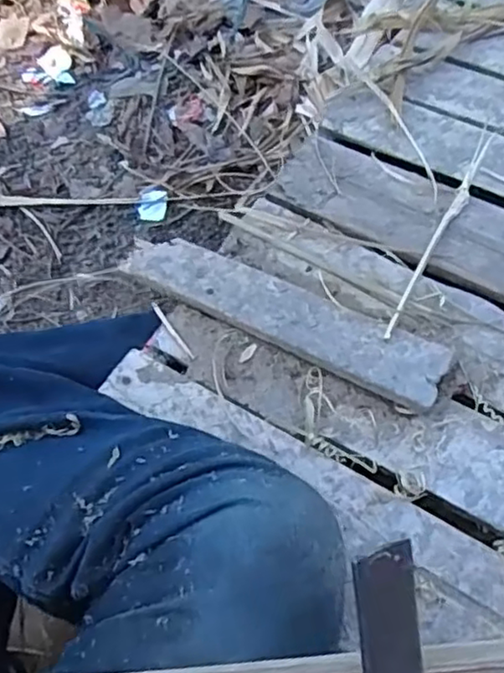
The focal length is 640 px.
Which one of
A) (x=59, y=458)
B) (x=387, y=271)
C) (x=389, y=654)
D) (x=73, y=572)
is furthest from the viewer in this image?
(x=387, y=271)

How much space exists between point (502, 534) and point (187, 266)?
0.33 meters

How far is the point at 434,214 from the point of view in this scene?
581mm

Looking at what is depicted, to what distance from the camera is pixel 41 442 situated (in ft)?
1.43

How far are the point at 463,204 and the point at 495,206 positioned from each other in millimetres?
31

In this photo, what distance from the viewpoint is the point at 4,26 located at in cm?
123.2

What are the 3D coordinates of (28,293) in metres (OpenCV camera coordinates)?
(-0.328, -0.066, 0.976)

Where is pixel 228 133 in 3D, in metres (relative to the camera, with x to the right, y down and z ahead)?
(-0.037, -0.349, 1.089)

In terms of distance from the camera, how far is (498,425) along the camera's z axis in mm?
479

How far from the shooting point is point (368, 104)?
66.3 centimetres

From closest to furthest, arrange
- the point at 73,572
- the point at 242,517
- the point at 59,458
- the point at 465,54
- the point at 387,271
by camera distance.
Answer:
1. the point at 242,517
2. the point at 73,572
3. the point at 59,458
4. the point at 387,271
5. the point at 465,54

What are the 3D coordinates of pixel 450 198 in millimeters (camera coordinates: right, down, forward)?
(190, -132, 589)

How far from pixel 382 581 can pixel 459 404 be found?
241 millimetres

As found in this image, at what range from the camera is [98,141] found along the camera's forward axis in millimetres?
1119

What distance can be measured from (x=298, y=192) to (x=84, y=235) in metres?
0.54

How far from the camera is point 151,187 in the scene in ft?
3.43

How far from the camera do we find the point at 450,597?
421 millimetres

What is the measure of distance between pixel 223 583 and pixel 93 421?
157 millimetres

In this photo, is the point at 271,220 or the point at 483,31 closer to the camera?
the point at 271,220

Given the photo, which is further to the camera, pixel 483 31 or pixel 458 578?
pixel 483 31

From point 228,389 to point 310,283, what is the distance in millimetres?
121

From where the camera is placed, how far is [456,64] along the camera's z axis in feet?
2.22
